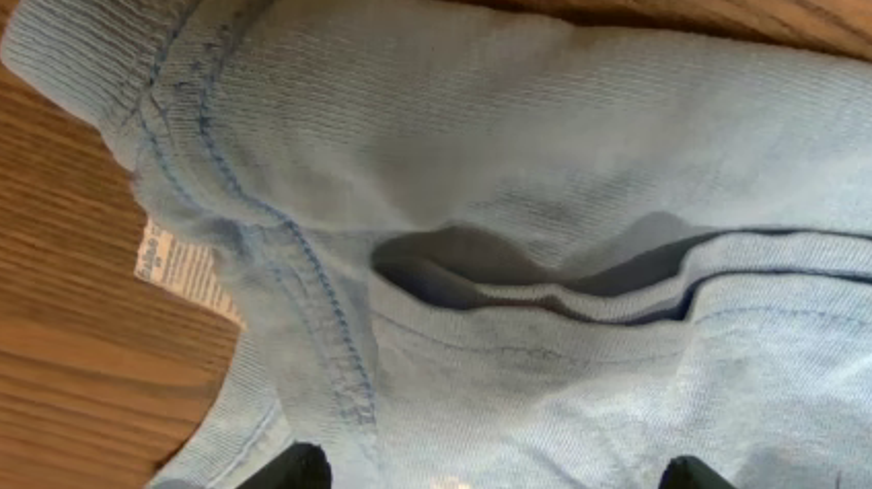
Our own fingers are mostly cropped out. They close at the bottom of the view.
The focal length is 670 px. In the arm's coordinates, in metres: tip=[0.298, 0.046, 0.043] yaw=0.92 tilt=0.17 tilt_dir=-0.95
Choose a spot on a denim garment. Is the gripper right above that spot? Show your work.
Denim garment: at (611, 249)
Going straight down, the gripper lands at: (506, 281)
Gap right in the picture ≈ 0.020 m
Gap up in the picture ≈ 0.008 m
Picture right, in the arm's axes = (cos(yaw), sin(yaw)) = (cos(0.92), sin(0.92)) = (0.606, 0.796)
Picture up, in the arm's axes = (-sin(yaw), cos(yaw)) = (-0.796, 0.606)
Move = gap right × picture right + gap up × picture up = 0.020 × (0.606, 0.796) + 0.008 × (-0.796, 0.606) = (0.006, 0.021) m
Target = tip + move = (0.298, 0.046) + (0.006, 0.021) = (0.304, 0.067) m
Distance to move = √(0.006² + 0.021²) = 0.022 m
Lined up (within 0.02 m)? 0.022 ≥ 0.02, so no
